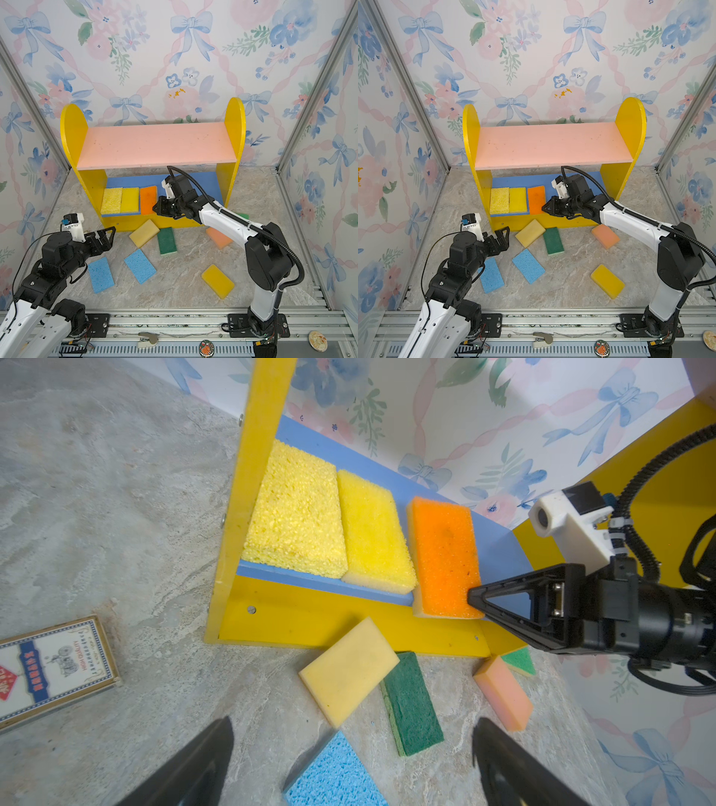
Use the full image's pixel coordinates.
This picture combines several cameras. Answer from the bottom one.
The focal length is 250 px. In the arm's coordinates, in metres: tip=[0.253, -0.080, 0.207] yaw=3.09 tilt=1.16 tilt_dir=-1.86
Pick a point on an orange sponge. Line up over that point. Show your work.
Orange sponge: at (443, 552)
Spot straight below the gripper: (245, 764)
Gap right in the picture ≈ 0.123 m
Gap up in the picture ≈ 0.164 m
Picture right, in the arm's axes = (cos(yaw), sin(yaw)) = (cos(3.09), sin(3.09)) = (-0.999, 0.052)
Picture up, in the arm's axes = (-sin(yaw), cos(yaw)) = (-0.052, -0.999)
Move = gap right * picture right + gap up * picture up = 0.123 * (-0.999, 0.052) + 0.164 * (-0.052, -0.999) = (-0.131, -0.157) m
New position = tip + move = (0.253, -0.080) + (-0.131, -0.157) = (0.122, -0.237) m
Length of the move = sqrt((-0.131)^2 + (-0.157)^2) = 0.204 m
Lined up before moving (within 0.02 m)? 0.204 >= 0.02, so no
